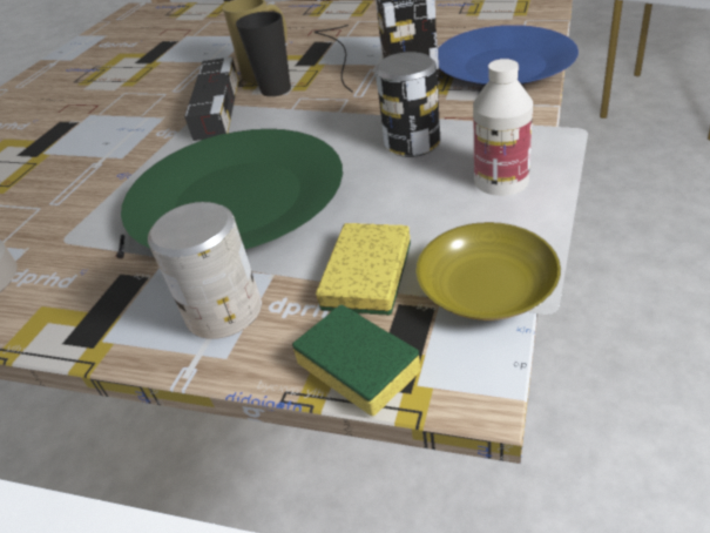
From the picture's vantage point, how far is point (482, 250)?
627 millimetres

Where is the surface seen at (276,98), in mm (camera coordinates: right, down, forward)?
(-120, -259, 971)

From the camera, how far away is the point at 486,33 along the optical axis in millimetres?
1011

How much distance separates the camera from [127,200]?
764 mm

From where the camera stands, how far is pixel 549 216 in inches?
26.16

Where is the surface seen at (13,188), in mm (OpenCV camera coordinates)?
(-451, -104, 866)

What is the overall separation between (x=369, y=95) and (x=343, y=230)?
358 mm

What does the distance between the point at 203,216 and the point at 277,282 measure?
0.12 metres

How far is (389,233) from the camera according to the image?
0.64 metres

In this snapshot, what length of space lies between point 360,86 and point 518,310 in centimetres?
53.8

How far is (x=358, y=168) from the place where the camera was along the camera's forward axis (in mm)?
789

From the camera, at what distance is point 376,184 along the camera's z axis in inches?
29.76

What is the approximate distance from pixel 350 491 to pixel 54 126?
86.6 cm

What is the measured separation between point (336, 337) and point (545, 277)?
20.4 cm

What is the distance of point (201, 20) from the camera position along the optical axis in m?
1.28

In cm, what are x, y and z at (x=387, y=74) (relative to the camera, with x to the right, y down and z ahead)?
(3.9, -22.5, 72.8)

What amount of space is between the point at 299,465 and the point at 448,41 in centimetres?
90.8

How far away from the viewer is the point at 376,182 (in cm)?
76.0
